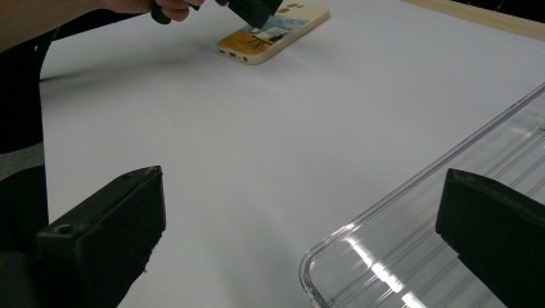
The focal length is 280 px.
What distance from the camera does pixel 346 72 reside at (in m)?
0.302

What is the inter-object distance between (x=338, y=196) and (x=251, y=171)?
7.3 centimetres

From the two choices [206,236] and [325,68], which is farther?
[325,68]

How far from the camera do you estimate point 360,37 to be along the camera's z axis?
0.347 meters

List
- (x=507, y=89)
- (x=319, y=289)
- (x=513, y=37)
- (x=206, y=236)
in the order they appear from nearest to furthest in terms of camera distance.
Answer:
(x=319, y=289), (x=206, y=236), (x=507, y=89), (x=513, y=37)

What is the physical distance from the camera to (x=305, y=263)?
0.567 feet

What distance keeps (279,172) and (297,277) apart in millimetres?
82

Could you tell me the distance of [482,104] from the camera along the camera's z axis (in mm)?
243

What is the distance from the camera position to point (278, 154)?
238 millimetres

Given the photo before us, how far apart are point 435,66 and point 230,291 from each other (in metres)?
0.288

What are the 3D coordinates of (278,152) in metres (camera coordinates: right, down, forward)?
(0.005, -0.001, 0.240)

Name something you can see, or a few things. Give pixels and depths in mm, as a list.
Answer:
- phone case [273, 34]: 370 mm

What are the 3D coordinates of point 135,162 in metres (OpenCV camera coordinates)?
(-0.126, 0.008, 0.257)

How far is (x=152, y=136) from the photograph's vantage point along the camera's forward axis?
0.278 m

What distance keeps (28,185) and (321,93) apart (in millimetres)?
353

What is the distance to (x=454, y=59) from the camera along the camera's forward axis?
0.956 feet

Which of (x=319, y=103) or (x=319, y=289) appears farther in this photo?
(x=319, y=103)

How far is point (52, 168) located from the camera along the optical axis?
0.267m
